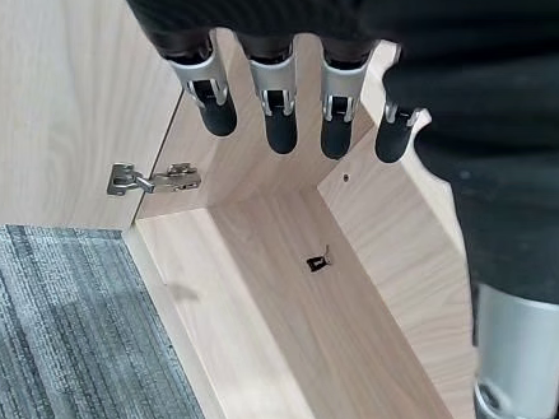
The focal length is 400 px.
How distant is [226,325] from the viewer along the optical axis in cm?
49.9

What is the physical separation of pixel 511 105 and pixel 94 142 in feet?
1.336

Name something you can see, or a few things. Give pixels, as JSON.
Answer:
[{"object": "bare wooden ledge", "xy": [312, 352]}]

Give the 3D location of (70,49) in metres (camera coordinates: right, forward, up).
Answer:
(-0.153, 0.319, 0.117)

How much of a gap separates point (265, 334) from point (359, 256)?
0.239 metres

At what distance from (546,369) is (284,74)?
118 millimetres

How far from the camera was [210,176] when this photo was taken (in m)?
0.512

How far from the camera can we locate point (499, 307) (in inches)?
2.69

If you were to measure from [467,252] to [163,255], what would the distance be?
48.2 centimetres

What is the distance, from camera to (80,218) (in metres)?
0.497

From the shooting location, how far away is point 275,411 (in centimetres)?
46.6

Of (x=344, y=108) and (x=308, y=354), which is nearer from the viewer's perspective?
(x=344, y=108)

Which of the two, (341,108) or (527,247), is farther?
(341,108)

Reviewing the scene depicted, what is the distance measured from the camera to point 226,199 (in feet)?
1.903

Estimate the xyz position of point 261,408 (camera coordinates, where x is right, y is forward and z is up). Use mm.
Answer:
(-22, 463, -239)

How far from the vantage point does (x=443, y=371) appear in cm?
58.2

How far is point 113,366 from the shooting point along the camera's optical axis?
0.475m

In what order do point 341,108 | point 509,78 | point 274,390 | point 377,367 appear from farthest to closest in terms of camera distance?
point 377,367
point 274,390
point 341,108
point 509,78
